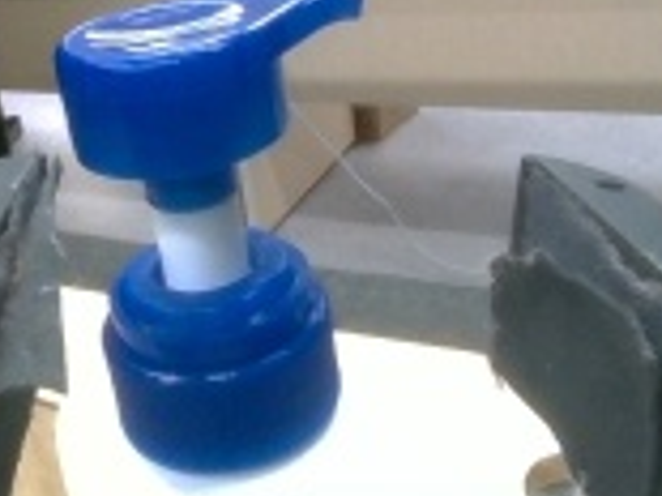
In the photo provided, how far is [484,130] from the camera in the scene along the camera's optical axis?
2414 mm

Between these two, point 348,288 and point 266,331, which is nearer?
point 266,331

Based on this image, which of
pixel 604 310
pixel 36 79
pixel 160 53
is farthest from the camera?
pixel 36 79

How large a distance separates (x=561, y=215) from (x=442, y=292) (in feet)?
5.521

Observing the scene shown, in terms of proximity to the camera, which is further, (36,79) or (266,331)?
(36,79)

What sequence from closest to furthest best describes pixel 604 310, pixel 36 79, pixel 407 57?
1. pixel 604 310
2. pixel 407 57
3. pixel 36 79

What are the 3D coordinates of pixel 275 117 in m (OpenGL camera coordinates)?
(-0.008, 0.017, -0.124)

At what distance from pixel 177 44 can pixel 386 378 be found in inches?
16.05

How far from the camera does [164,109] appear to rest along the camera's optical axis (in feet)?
0.375

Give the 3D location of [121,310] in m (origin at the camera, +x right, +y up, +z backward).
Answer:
(-0.031, -0.009, -0.136)

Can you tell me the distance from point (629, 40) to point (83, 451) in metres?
1.519

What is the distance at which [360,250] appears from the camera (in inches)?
75.99

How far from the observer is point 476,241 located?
192.8cm

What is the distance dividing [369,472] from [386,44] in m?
1.569

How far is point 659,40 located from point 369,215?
736mm

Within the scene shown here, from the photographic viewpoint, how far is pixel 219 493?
138 mm

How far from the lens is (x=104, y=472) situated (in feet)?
0.485

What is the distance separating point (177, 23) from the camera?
11.2 cm

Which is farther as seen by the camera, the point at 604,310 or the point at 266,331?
the point at 266,331

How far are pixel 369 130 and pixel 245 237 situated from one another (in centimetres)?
225.1

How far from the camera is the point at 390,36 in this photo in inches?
64.73

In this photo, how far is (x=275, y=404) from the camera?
0.136 m

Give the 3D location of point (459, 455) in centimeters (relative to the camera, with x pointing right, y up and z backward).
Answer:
(5.7, -9.5, -45.3)
